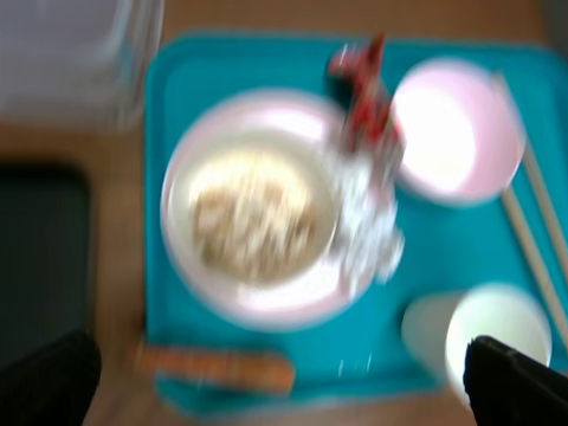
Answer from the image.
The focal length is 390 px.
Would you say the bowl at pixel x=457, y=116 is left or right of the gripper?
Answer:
right
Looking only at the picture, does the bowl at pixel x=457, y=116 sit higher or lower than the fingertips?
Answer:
higher
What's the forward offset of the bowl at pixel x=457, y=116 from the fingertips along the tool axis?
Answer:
28.4cm
